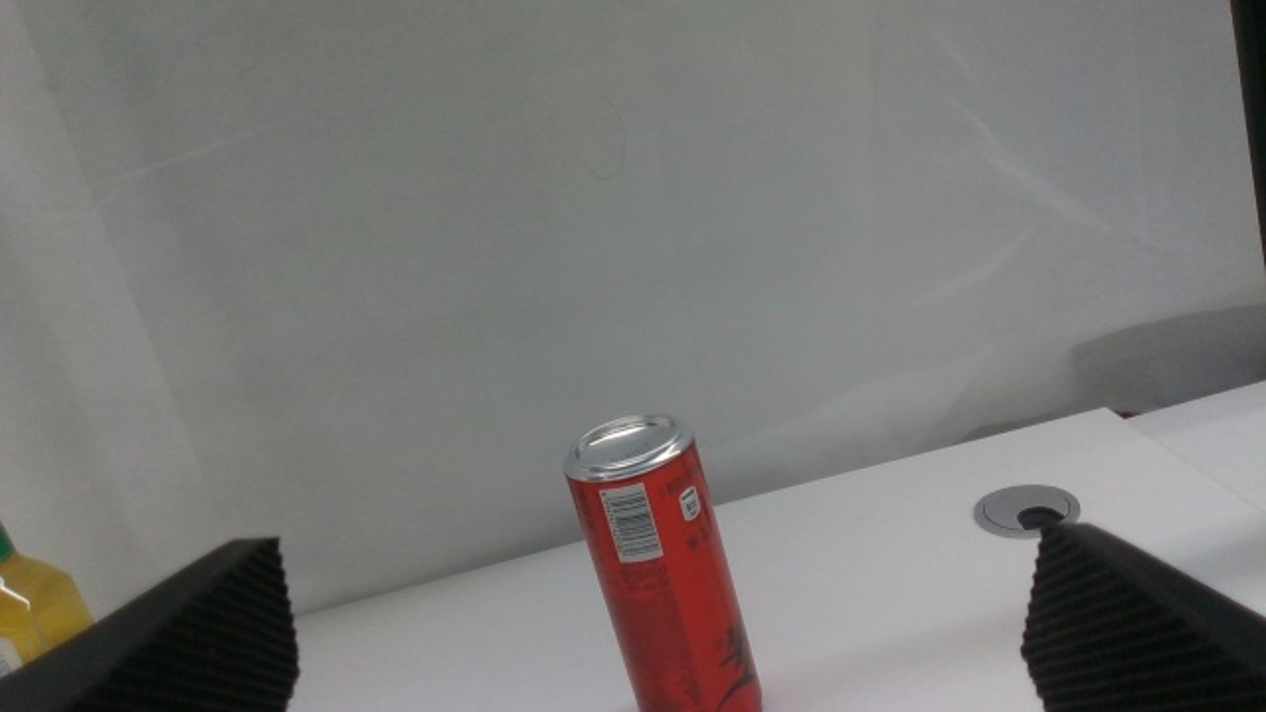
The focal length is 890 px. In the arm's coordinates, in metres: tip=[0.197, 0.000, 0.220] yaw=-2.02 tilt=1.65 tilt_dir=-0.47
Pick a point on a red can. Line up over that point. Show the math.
Red can: pixel (635, 473)
Where the gripper would land: below the picture
Offset right in the picture ≈ -0.021 m
Offset up in the picture ≈ 0.206 m
Picture right, in the arm's axes = (cos(yaw), sin(yaw)) = (cos(-2.02), sin(-2.02)) = (-0.434, -0.901)
Picture up, in the arm's axes = (-sin(yaw), cos(yaw)) = (0.901, -0.434)
Move = offset right * picture right + offset up * picture up = -0.021 * (-0.434, -0.901) + 0.206 * (0.901, -0.434) = (0.195, -0.070) m
New position = tip + move = (0.197, 0.000) + (0.195, -0.070) = (0.392, -0.070) m
Length of the move = sqrt(0.195^2 + (-0.070)^2) = 0.207 m
Lined up to begin with (within 0.02 m)? 0.207 >= 0.02, so no
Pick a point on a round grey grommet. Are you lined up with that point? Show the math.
Round grey grommet: pixel (1021, 507)
Where the gripper would land: below the picture
Offset right in the picture ≈ 0.168 m
Offset up in the picture ≈ 0.360 m
Picture right, in the arm's axes = (cos(yaw), sin(yaw)) = (cos(-2.02), sin(-2.02)) = (-0.434, -0.901)
Picture up, in the arm's axes = (-sin(yaw), cos(yaw)) = (0.901, -0.434)
Move = offset right * picture right + offset up * picture up = 0.168 * (-0.434, -0.901) + 0.360 * (0.901, -0.434) = (0.251, -0.308) m
New position = tip + move = (0.197, 0.000) + (0.251, -0.308) = (0.448, -0.308) m
Length of the move = sqrt(0.251^2 + (-0.308)^2) = 0.397 m
Lined up (within 0.02 m)? 0.397 >= 0.02, so no
